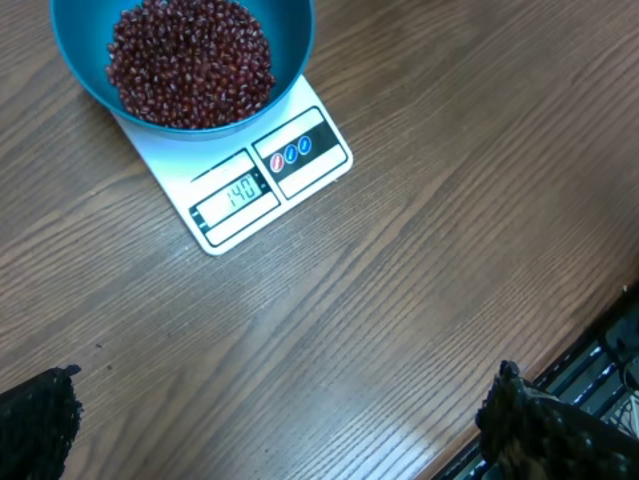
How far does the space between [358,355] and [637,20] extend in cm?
48.0

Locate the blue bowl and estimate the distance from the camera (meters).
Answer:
(181, 66), 0.316 meters

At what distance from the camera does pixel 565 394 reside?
0.40 m

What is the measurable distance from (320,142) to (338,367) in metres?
0.19

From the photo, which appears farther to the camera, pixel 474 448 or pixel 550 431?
pixel 474 448

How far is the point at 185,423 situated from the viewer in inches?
13.30

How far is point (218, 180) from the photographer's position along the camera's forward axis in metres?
0.35

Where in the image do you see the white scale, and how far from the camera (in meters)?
(260, 187), 0.358 meters

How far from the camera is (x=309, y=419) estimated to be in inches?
14.25

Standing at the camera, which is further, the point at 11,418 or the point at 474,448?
the point at 474,448

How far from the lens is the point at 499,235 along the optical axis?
0.43 m

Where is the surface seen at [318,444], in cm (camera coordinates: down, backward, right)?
(17.1, -36.1, -0.1)

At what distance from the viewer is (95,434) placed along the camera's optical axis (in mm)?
321

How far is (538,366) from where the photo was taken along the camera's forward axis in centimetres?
41.9

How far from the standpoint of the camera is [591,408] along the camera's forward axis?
40.2cm

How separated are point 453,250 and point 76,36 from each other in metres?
0.35

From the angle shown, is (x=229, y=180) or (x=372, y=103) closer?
(x=229, y=180)

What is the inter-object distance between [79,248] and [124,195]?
0.06 meters

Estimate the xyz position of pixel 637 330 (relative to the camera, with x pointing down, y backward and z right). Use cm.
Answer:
(8.2, -41.3, 28.9)
